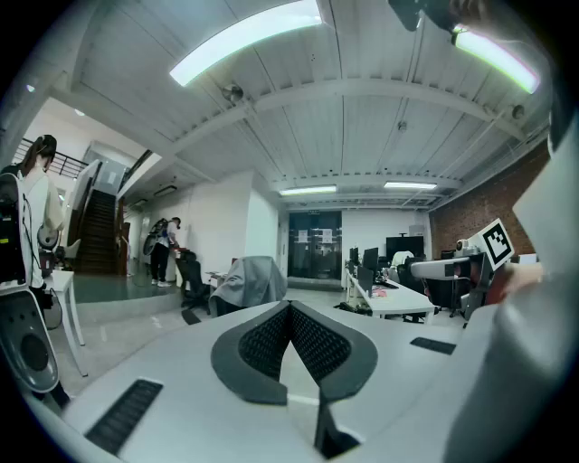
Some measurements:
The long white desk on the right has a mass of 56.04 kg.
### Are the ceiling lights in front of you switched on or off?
The ceiling lights are switched on.

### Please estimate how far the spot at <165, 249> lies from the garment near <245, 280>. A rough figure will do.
2.8 m

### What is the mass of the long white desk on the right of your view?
56.04 kg

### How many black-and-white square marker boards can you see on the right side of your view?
There is one black-and-white marker board.

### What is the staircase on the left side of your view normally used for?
It is used for walking up and down between floors.

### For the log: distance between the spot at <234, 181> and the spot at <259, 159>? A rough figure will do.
0.8 m

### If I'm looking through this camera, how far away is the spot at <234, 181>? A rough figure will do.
2.8 m

